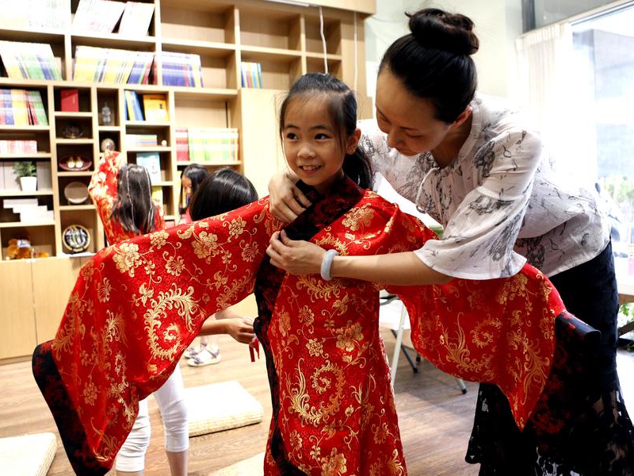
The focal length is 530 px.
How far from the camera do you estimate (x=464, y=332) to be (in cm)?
117

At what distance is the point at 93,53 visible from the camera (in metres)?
4.17

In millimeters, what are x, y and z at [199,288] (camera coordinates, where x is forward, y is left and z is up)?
(1190, 263, -113)

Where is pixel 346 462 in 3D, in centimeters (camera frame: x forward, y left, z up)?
(102, -6, -43)

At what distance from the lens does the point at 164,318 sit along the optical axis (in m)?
1.16

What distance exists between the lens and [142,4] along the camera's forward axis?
4.29 metres

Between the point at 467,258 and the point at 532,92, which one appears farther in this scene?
the point at 532,92

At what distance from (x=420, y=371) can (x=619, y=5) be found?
3020 mm

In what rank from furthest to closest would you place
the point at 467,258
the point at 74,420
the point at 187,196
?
the point at 187,196, the point at 74,420, the point at 467,258

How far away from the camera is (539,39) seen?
14.1ft

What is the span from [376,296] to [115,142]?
3.81 meters

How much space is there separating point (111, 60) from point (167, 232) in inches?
141

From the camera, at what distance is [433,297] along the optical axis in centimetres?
121

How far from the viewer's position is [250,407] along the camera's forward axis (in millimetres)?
2666

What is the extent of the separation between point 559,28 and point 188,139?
10.3 ft

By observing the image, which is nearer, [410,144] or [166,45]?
[410,144]

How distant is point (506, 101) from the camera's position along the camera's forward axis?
43.6 inches

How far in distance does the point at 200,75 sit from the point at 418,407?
130 inches

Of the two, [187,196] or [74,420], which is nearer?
[74,420]

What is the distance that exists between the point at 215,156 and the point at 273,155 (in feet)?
1.68

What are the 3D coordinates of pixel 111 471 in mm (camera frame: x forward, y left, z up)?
(2230, 860, -977)

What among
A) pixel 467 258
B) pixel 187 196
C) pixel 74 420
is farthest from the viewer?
pixel 187 196

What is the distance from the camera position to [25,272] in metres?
3.85
